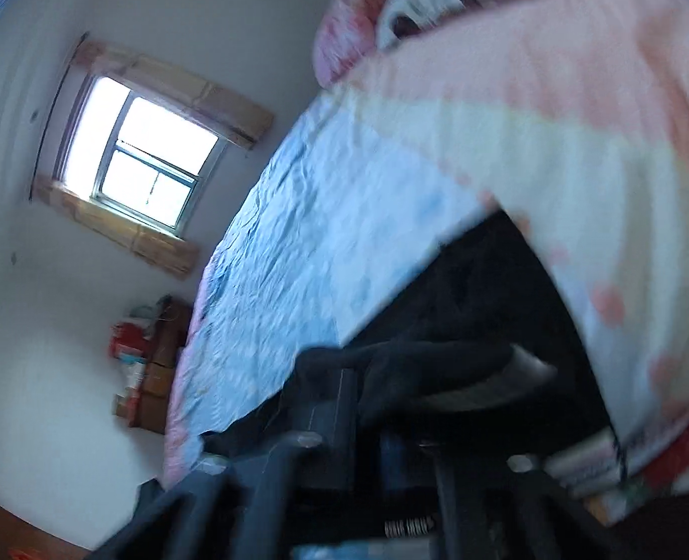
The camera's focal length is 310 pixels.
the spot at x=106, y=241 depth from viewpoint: 224.8 centimeters.
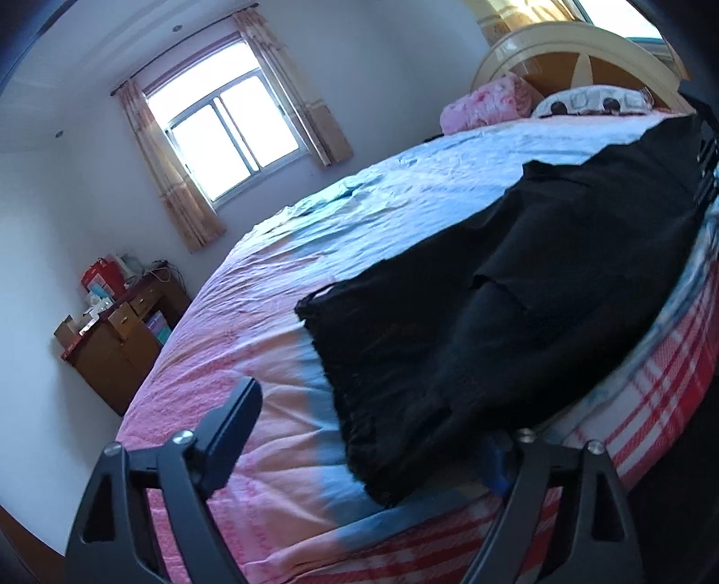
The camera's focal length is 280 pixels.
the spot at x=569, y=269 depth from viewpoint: 10.6 centimeters.
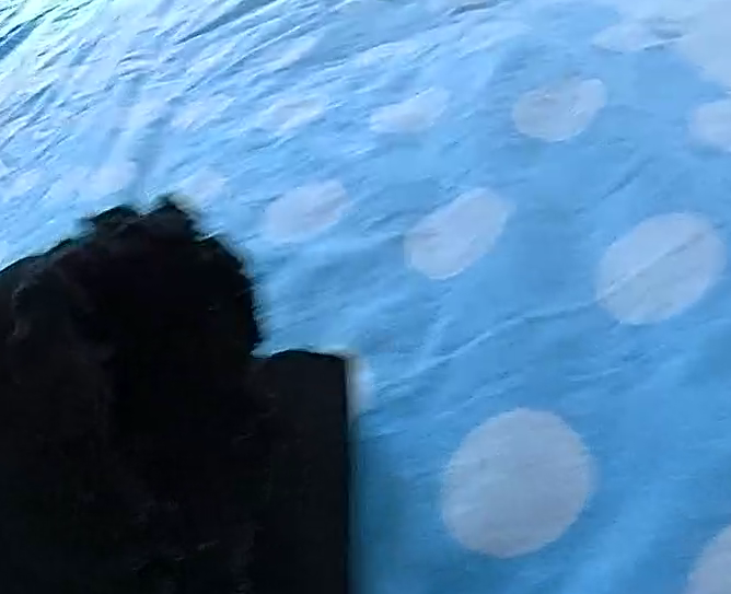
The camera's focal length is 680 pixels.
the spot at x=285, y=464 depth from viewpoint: 13.9 centimeters.
